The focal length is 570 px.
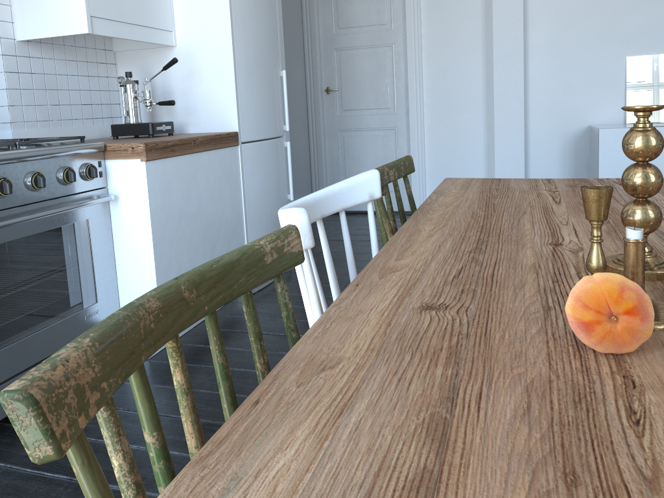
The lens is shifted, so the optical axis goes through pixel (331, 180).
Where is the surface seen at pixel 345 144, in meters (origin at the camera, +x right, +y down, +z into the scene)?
(0.12, -0.33, 5.17)

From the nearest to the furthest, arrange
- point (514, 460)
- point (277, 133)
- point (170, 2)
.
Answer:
point (514, 460), point (170, 2), point (277, 133)

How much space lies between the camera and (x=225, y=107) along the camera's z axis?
2.93 m

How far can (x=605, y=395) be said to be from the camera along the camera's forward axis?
506 millimetres

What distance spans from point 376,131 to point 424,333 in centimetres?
447

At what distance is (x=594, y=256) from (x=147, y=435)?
620 millimetres

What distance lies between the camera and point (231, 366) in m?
2.21

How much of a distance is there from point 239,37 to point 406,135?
2.37 meters

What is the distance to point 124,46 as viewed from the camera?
304cm

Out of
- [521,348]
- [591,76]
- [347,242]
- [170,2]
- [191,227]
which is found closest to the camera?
[521,348]

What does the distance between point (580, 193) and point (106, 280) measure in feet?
5.74

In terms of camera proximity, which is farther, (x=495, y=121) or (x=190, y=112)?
(x=495, y=121)

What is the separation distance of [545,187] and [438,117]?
10.5 feet

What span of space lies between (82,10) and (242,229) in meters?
1.27

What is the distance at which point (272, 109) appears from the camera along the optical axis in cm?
327

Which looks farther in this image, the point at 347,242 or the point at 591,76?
the point at 591,76

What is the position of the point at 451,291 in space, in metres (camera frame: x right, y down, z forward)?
(0.17, 0.15, 0.80)

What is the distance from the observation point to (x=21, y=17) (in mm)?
2449

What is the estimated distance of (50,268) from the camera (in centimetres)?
199

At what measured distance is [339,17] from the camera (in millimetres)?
5024

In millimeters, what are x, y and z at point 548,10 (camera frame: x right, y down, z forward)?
(1693, -1329, 4457)

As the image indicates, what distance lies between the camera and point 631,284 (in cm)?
58

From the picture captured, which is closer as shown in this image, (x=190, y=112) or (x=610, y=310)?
(x=610, y=310)
